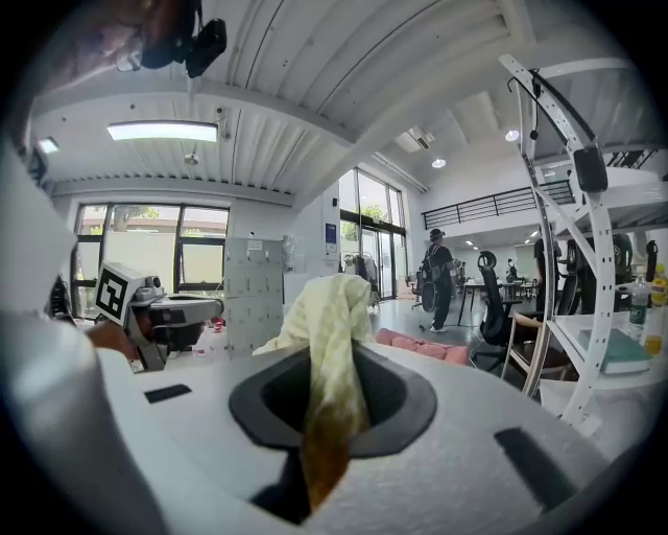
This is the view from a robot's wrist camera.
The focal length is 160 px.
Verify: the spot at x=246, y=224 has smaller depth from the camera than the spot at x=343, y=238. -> yes
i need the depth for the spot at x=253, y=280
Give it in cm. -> 229 centimetres
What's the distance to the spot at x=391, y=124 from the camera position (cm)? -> 114 centimetres
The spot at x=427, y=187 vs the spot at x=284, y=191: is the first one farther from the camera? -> yes
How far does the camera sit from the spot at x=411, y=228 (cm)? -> 579 centimetres
